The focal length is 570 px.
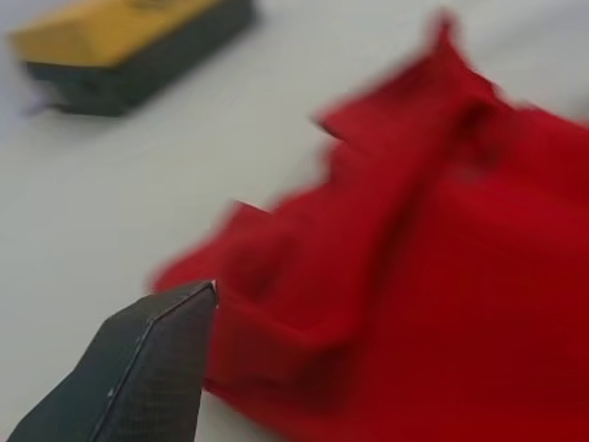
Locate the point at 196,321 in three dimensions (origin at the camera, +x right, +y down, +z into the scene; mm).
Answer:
(-15, 16, 90)

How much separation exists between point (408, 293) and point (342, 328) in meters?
0.03

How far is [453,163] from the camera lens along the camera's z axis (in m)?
0.24

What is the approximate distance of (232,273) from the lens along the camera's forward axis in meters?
0.20

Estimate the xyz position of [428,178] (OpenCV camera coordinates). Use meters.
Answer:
(0.055, -0.018, 0.229)

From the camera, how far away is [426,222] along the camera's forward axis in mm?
222

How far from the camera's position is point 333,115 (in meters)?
0.32

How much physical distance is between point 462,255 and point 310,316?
0.06 metres

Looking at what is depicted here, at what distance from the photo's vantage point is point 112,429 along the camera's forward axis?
6.1cm

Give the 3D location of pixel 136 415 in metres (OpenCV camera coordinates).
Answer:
(-0.018, 0.023, 0.066)

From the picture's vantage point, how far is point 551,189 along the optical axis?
0.702ft

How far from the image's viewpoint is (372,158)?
9.61 inches

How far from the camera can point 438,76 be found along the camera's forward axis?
0.30m

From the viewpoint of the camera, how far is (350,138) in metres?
0.30

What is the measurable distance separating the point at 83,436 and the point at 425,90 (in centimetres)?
27.1
